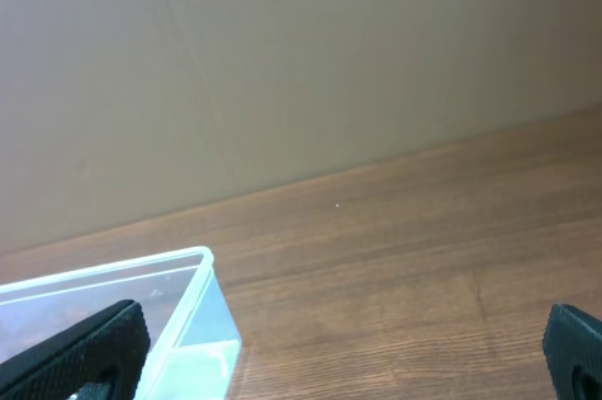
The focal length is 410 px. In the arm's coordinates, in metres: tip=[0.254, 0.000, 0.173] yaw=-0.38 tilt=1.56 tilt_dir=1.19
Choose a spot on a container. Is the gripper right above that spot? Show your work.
Container: at (205, 281)
Going straight down, the gripper lands: below the image
Offset right in the image ≈ -0.103 m
Offset up in the image ≈ 0.118 m
Image right, in the arm's axes = (cos(yaw), sin(yaw)) = (cos(-0.38), sin(-0.38)) = (0.929, -0.371)
Image up, in the arm's axes = (-sin(yaw), cos(yaw)) = (0.371, 0.929)
Move = offset right · image right + offset up · image up = -0.103 · (0.929, -0.371) + 0.118 · (0.371, 0.929) = (-0.052, 0.148) m
Target = tip + move = (0.254, 0.000) + (-0.052, 0.148) = (0.202, 0.148) m
Distance to move = √((-0.052)² + 0.148²) = 0.157 m
Lined up (within 0.02 m)? 0.157 ≥ 0.02, so no
